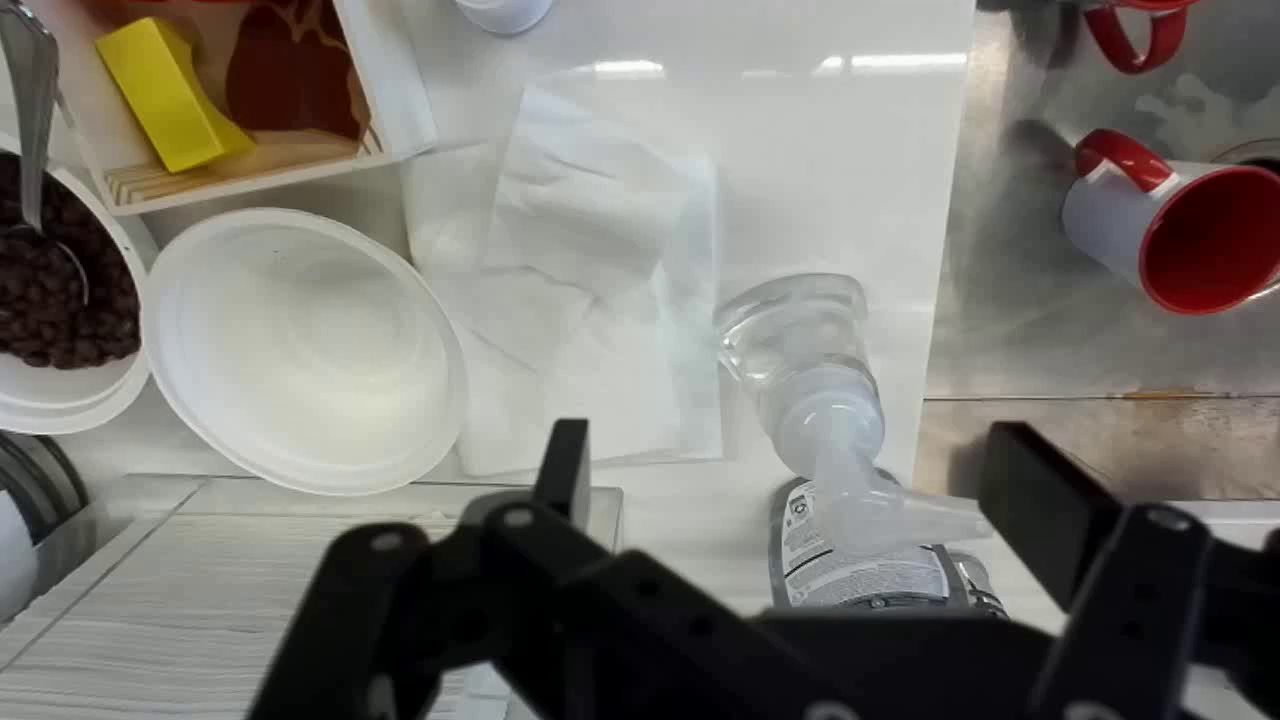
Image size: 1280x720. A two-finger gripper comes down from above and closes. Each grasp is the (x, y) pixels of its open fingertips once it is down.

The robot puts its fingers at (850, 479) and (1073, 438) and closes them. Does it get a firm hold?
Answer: No

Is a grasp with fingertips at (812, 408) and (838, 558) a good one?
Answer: Yes

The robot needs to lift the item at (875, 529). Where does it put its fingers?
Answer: [[794, 544], [931, 408]]

